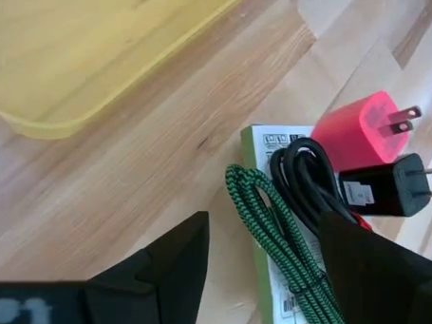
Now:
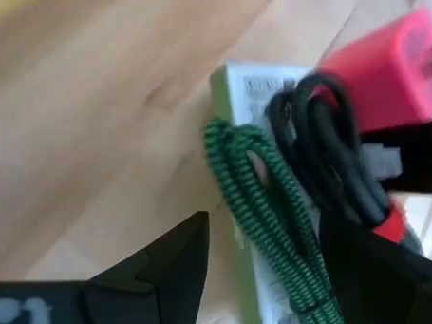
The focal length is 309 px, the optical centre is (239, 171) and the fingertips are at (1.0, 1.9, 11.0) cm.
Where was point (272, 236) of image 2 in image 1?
[274, 241]
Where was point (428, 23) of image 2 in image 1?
[385, 101]
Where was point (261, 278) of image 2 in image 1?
[271, 270]
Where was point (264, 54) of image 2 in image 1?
[281, 113]
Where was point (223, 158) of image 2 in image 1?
[237, 190]
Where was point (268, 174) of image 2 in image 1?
[270, 201]
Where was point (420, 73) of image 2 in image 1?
[378, 134]
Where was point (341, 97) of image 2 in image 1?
[317, 153]
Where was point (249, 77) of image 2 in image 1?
[266, 134]
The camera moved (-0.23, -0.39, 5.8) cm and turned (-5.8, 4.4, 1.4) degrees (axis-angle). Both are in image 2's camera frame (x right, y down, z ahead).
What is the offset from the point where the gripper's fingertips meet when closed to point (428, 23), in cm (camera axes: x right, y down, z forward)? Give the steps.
Match in image 1: (385, 101)
Lens distortion: small
Corrected for the turn = (385, 101) rotated by (5.8, -4.4, -1.4) degrees = (359, 67)
Disparity in x = 359 - 428 = -69 px
Pixels from centre = 359 - 239 = 120 px
Depth = (focal length · move right - pixels from centre · move ahead) / disparity = (309 · (-0.23) - 120 · 5.8) / (-69) = (-71.07 - 696) / (-69) = -767.07 / (-69) = 11.1 cm
Right of the camera = (x - centre x) · depth / focal length = (428 - 239) · 11.1 / 309 = 6.8 cm
Down from the camera = (y - centre y) · depth / focal length = (23 - 171) · 11.1 / 309 = -5.3 cm
From the fingertips = (right, down, depth) - fingertips = (6.8, -5.3, 11.1) - (1.0, 1.9, 11.0) = (5.8, -7.2, 0.1) cm
If I closed now, would that point be between the fingertips? no
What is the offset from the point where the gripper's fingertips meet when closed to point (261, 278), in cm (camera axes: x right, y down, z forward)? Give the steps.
Match in image 1: (271, 270)
Lens distortion: small
Corrected for the turn = (271, 270) rotated by (5.8, -4.4, -1.4) degrees = (249, 236)
Disparity in y = 236 - 278 = -42 px
Pixels from centre = 236 - 171 = 65 px
Depth = (focal length · move down - pixels from centre · move ahead) / disparity = (309 · (-0.39) - 65 · 5.8) / (-42) = (-120.51 - 377) / (-42) = -497.51 / (-42) = 11.8 cm
Right of the camera = (x - centre x) · depth / focal length = (261 - 239) · 11.8 / 309 = 0.8 cm
Down from the camera = (y - centre y) · depth / focal length = (278 - 171) · 11.8 / 309 = 4.1 cm
From the fingertips = (right, down, depth) - fingertips = (0.8, 4.1, 11.8) - (1.0, 1.9, 11.0) = (-0.2, 2.2, 0.8) cm
If I closed now, would that point be between the fingertips? no
